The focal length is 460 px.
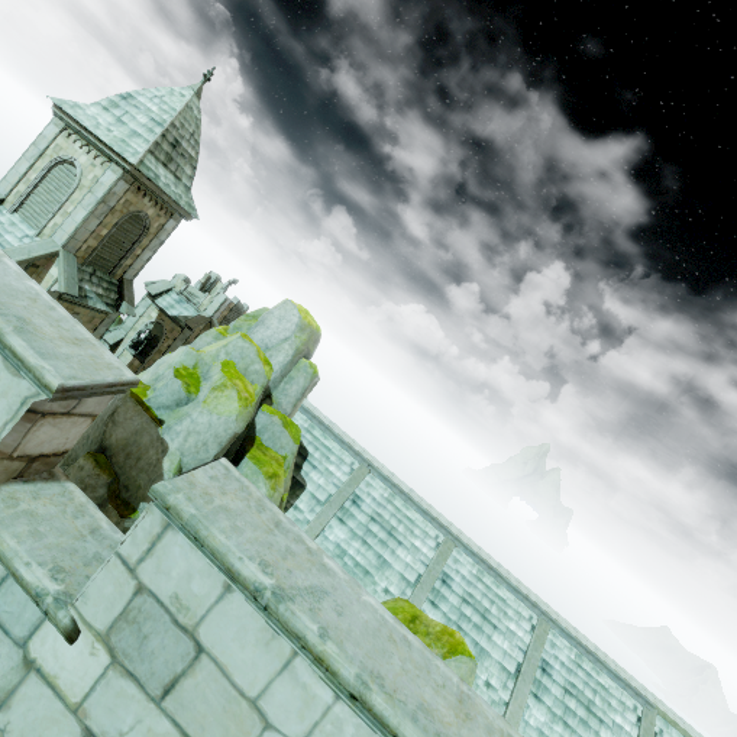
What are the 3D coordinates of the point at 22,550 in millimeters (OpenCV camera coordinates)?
(-1941, 1016, 2586)

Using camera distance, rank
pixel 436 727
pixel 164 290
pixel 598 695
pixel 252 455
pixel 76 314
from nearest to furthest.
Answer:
pixel 436 727 < pixel 252 455 < pixel 76 314 < pixel 598 695 < pixel 164 290

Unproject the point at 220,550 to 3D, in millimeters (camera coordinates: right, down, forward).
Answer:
(-758, 924, 2387)

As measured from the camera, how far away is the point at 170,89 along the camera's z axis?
22.1 meters

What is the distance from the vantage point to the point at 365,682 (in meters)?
2.28

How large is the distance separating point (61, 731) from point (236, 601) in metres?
1.13

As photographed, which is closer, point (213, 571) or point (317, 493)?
point (213, 571)

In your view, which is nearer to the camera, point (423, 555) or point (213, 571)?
point (213, 571)

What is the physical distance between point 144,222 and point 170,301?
40.2ft

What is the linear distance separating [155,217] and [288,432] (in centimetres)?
1464

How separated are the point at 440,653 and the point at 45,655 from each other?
12.2 metres

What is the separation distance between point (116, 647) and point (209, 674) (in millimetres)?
513

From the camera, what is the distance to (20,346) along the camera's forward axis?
8.74ft

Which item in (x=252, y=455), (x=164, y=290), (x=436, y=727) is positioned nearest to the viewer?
(x=436, y=727)

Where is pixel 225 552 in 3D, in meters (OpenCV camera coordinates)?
(-0.74, 0.93, 2.39)

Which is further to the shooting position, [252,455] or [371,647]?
[252,455]

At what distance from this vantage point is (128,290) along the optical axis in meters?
24.1

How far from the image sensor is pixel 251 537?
2600 mm

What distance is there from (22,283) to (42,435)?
4.01 feet

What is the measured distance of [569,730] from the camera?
73.5 ft

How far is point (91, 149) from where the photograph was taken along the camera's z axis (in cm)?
2006

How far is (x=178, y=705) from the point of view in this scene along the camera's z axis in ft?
7.71

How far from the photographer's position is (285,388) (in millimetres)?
17799
